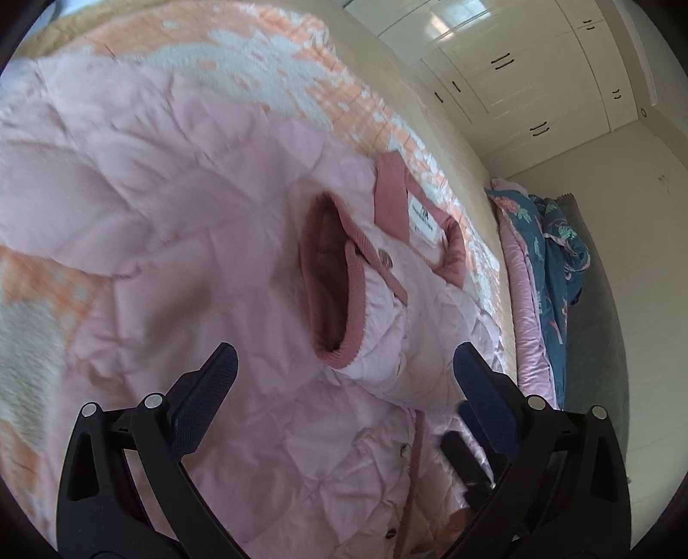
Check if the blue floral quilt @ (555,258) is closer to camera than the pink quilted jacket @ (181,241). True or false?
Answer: false
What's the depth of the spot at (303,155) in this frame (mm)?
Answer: 233 mm
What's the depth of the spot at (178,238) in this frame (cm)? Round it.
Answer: 13 cm
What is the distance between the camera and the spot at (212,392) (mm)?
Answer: 82 mm
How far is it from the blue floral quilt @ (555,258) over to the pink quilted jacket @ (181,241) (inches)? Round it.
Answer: 58 in
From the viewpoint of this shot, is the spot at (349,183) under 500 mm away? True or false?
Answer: true
